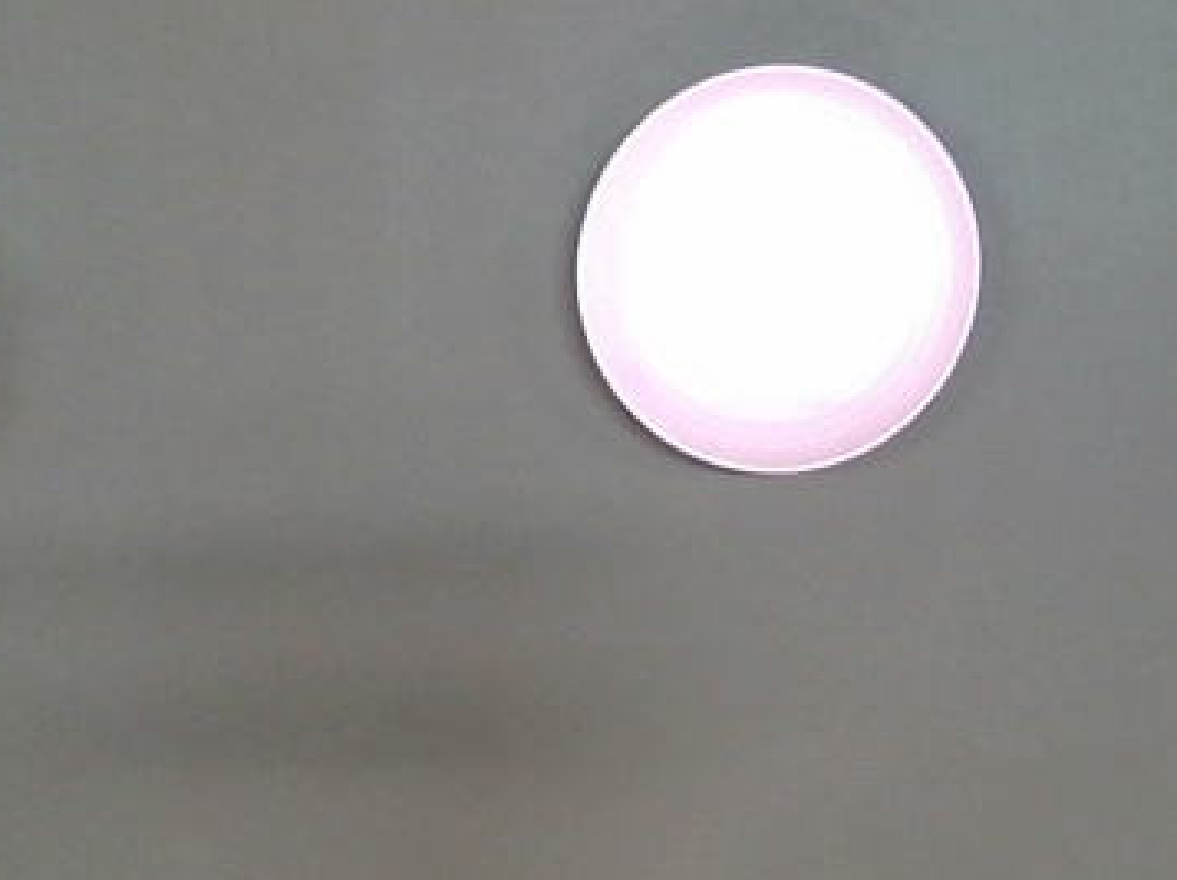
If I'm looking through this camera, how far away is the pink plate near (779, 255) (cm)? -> 64.1 cm
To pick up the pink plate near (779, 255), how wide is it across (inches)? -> 7.7 in
